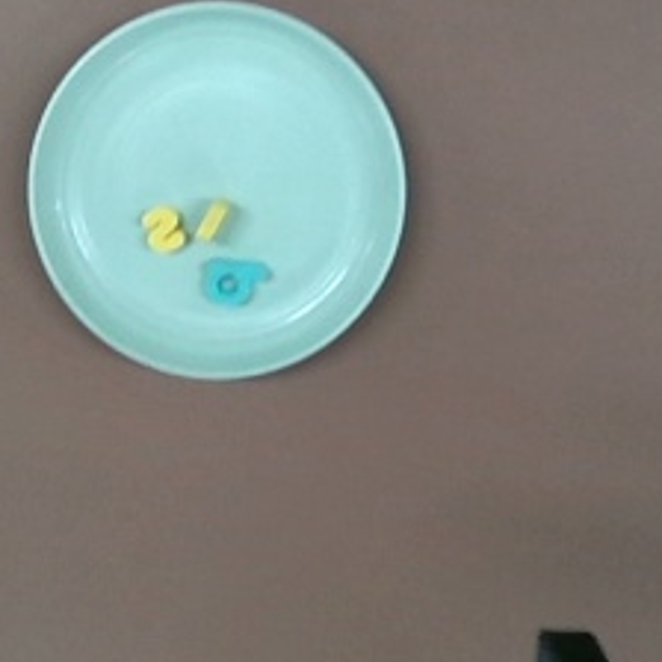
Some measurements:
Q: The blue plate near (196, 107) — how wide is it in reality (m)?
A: I'd estimate 0.199 metres.
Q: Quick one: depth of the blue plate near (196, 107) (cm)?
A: Depth: 61.7 centimetres.
